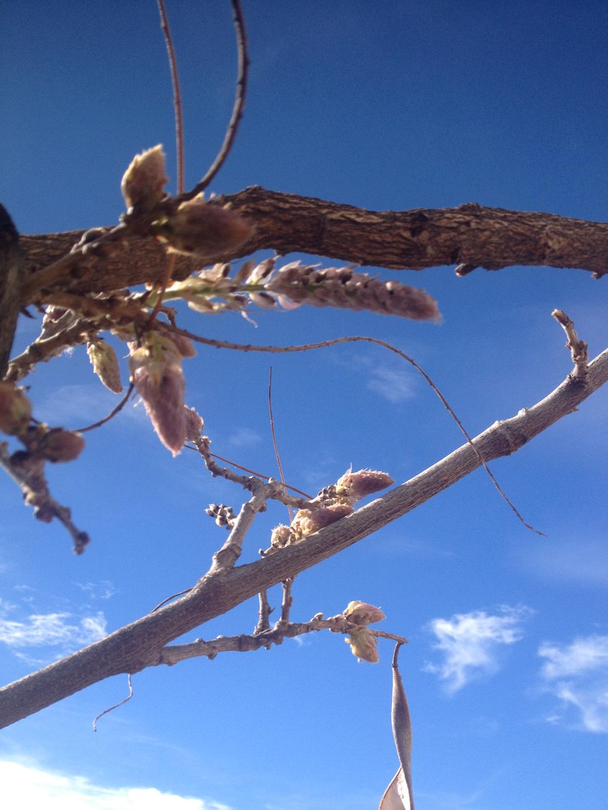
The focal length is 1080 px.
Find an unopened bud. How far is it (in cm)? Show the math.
Pixel: (203, 228)
Edges: (153, 227), (252, 231)
Size in pixels = sqrt((252 - 153)^2 + (231 - 227)^2) = 99 px
Actual size ≈ 2.5 cm
Distance = focal length * actual size / size in pixels = 1080 * 2.5 / 99 = 27.3 cm
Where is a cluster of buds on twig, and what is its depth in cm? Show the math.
Pixel: (299, 290)
Edges: (173, 285), (435, 302)
Size in pixels = sqrt((435 - 173)^2 + (302 - 285)^2) = 263 px
Actual size ≈ 7.6 cm
Distance = focal length * actual size / size in pixels = 1080 * 7.6 / 263 = 31.2 cm
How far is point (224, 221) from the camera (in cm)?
27.0
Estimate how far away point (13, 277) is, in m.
0.29
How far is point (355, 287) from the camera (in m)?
0.31
